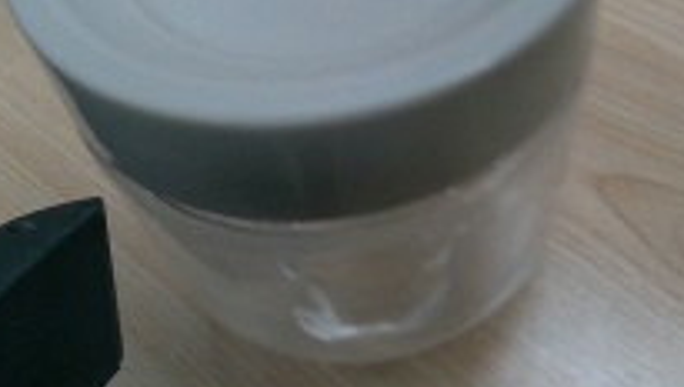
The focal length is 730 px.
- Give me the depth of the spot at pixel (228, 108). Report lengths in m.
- 0.076 m
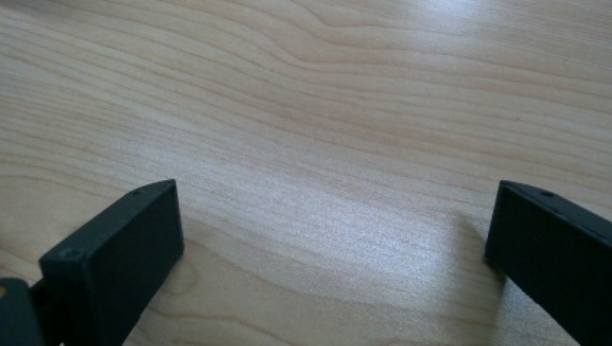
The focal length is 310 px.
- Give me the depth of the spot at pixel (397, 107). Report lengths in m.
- 0.120 m
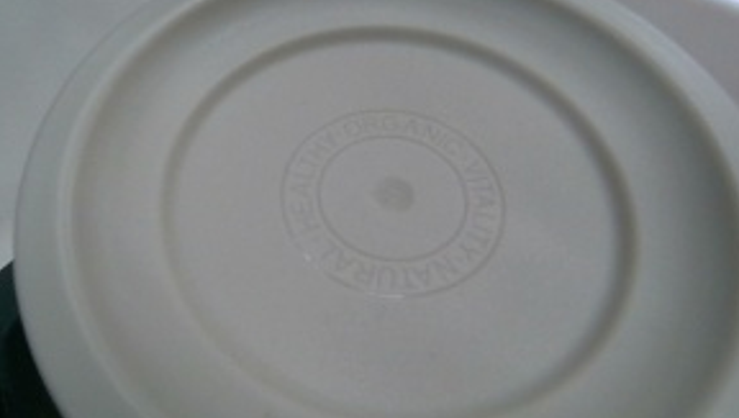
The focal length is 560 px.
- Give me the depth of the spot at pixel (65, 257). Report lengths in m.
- 0.062 m
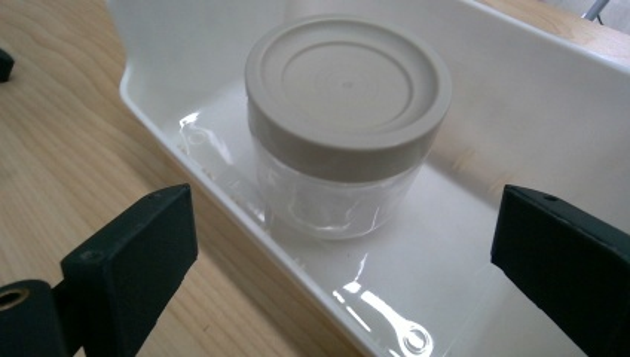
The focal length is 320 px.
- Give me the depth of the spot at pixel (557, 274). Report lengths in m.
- 0.072 m
